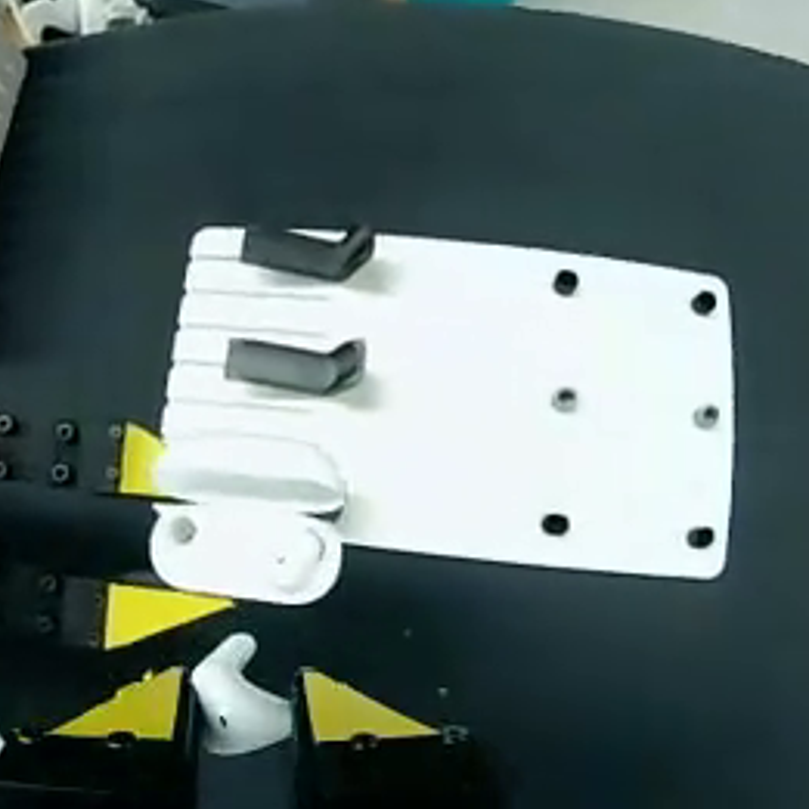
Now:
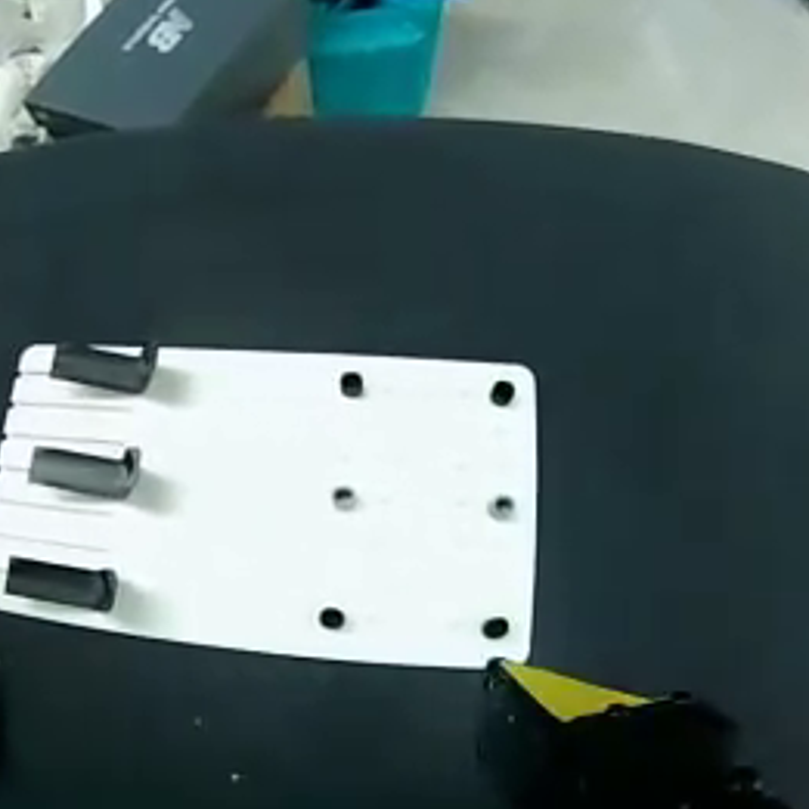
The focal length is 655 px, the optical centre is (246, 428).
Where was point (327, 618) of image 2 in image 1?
[550, 524]
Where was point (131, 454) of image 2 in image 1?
[352, 346]
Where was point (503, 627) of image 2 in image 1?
[708, 537]
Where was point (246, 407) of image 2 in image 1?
[458, 300]
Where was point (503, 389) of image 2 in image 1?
[705, 298]
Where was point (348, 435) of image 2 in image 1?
[565, 334]
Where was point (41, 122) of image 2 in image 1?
[144, 3]
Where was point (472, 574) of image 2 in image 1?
[682, 483]
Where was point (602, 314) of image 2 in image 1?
[780, 231]
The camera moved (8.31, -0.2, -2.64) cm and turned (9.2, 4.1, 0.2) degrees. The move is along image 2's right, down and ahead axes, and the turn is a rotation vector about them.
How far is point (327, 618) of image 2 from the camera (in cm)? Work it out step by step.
Same point in image 1: (550, 524)
Lens distortion: too large to triangulate
Estimated depth ≈ 30.3 cm
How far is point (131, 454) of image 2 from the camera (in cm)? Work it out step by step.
Same point in image 1: (352, 346)
Lens distortion: small
Corrected for the turn = (352, 346) rotated by (-9.2, -4.1, -0.2) degrees = (304, 452)
Disparity in x = 304 − 131 = 173 px
Pixels from centre = 304 − 246 = 58 px
Depth = (focal length × move right − pixels from centre × move ahead) / disparity = (655 × 8.31 − 58 × (-2.64)) / 173 = (5443.05 − (-153.12)) / 173 = 5596.17 / 173 = 32.3 cm
